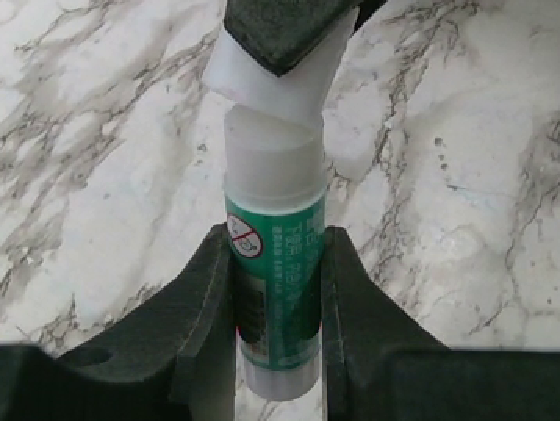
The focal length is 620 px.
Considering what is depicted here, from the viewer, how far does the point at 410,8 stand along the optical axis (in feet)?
1.547

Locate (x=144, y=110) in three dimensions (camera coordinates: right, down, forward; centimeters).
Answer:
(-10.3, -7.7, 47.0)

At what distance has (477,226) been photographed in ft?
1.260

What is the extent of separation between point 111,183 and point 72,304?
89 millimetres

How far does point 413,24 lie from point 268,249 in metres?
0.393

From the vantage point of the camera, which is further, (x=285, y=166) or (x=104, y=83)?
(x=104, y=83)

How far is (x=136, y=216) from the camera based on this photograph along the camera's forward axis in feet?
1.408

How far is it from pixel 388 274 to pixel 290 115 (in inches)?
11.58

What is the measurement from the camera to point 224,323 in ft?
0.294

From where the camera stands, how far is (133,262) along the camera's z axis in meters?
0.414

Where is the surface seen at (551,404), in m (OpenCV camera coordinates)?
(0.014, 0.010, 0.032)

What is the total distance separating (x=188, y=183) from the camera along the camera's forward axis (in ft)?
1.424

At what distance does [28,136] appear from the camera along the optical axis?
0.477 metres

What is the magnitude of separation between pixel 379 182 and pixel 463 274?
83 mm

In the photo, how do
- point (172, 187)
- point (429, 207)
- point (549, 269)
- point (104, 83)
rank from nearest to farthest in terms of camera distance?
1. point (549, 269)
2. point (429, 207)
3. point (172, 187)
4. point (104, 83)

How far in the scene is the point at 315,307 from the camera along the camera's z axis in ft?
0.312

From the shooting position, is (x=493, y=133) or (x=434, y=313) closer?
(x=434, y=313)

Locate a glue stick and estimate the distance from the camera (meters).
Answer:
(276, 274), 0.121 meters
